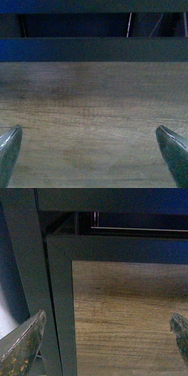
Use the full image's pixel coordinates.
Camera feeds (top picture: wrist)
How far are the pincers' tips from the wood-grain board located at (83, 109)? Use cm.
around 11.5 cm
